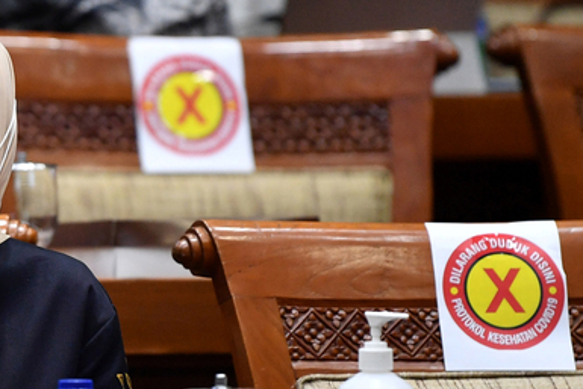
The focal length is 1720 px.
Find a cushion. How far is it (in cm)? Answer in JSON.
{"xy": [224, 194], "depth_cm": 270.6}
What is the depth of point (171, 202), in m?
2.675
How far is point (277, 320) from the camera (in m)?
1.957
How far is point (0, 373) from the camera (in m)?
1.898
